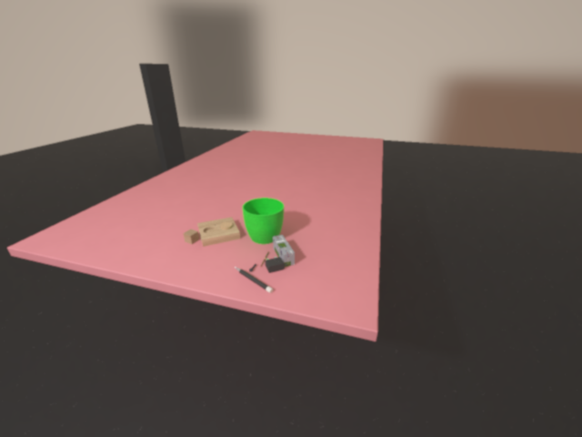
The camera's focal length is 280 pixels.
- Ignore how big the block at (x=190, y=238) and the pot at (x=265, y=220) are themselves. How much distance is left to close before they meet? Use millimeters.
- roughly 139mm
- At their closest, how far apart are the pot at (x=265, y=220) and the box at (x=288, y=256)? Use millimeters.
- roughly 16mm
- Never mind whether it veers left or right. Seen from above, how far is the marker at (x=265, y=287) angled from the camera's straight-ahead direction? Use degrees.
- roughly 49°
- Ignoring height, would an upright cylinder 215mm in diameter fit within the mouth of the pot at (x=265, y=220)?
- no
